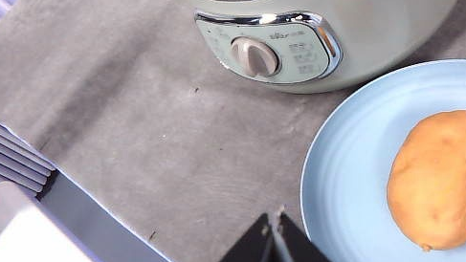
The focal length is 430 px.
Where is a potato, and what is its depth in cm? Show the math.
Location: (439, 185)
Endpoints: (423, 248), (458, 110)
Apparent span = √((458 − 423)² + (248 − 110)²) = 142 px
Actual span ≈ 9.2 cm
Depth = focal length × actual span ÷ apparent span = 430 × 9.2 ÷ 142 = 27.9 cm
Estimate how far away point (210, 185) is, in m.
0.397
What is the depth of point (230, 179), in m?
0.392
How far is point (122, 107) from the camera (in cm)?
49.7
